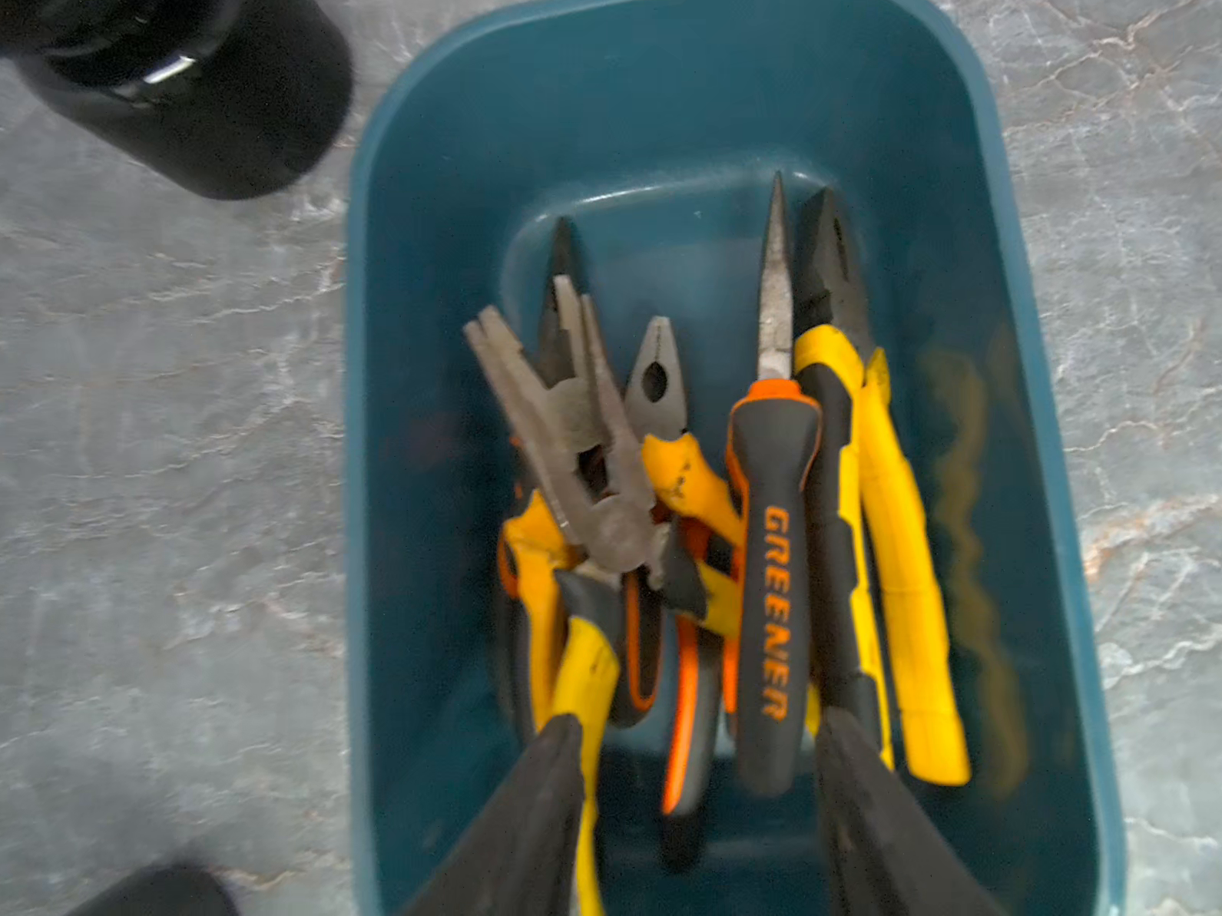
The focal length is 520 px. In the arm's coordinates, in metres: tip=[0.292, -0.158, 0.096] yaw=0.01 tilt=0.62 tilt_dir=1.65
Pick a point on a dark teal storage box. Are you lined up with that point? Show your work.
Dark teal storage box: at (360, 395)
Going straight down, the gripper lands at: (699, 655)
Offset right in the image ≈ -0.081 m
Offset up in the image ≈ 0.067 m
Image right, in the arm's axes = (cos(yaw), sin(yaw)) = (cos(0.01), sin(0.01)) = (1.000, 0.010)
Image up, in the arm's axes = (-sin(yaw), cos(yaw)) = (-0.010, 1.000)
Move = offset right × image right + offset up × image up = -0.081 × (1.000, 0.010) + 0.067 × (-0.010, 1.000) = (-0.082, 0.066) m
New position = tip + move = (0.292, -0.158) + (-0.082, 0.066) = (0.210, -0.092) m
Distance to move = √((-0.082)² + 0.066²) = 0.105 m
Lined up (within 0.02 m)? 0.105 ≥ 0.02, so no
